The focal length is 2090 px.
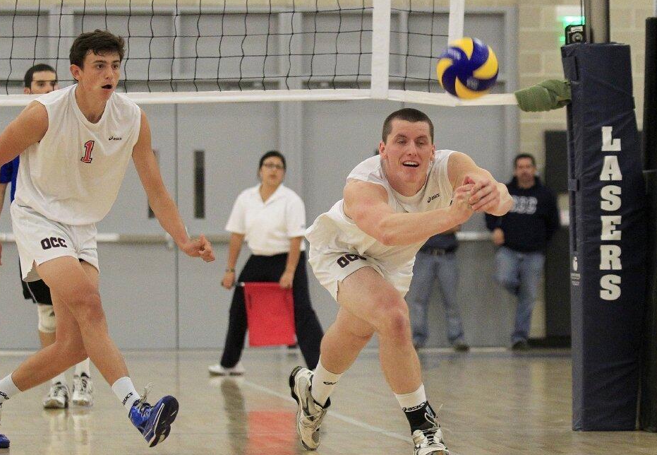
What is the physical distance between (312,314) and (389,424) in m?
4.44

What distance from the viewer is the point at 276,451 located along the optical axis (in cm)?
900

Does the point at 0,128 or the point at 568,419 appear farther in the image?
the point at 0,128

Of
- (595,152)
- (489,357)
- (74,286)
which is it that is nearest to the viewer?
(74,286)

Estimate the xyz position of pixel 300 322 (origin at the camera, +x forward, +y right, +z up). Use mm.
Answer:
(15177, -205, -690)

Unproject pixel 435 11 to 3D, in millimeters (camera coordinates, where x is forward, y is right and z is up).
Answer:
(22714, 1159, 2344)

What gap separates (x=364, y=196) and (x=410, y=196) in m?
0.50

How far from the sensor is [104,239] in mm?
22487

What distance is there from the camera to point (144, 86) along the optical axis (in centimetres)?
2262

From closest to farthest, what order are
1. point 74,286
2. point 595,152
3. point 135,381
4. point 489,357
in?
point 74,286
point 595,152
point 135,381
point 489,357

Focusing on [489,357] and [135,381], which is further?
[489,357]

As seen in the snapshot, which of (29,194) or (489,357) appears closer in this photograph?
(29,194)

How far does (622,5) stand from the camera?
2279 centimetres

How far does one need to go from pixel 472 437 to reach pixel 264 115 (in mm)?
13402

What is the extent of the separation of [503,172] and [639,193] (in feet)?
41.8

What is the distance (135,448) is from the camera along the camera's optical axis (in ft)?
29.9

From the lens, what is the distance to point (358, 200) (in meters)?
8.17

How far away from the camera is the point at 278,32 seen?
74.0 feet

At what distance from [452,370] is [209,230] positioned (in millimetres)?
5900

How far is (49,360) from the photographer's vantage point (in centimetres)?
908

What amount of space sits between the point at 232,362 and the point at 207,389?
2198 mm

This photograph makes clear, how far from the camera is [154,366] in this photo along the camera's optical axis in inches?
721

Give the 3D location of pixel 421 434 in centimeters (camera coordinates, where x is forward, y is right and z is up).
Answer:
(829, 37, -82)
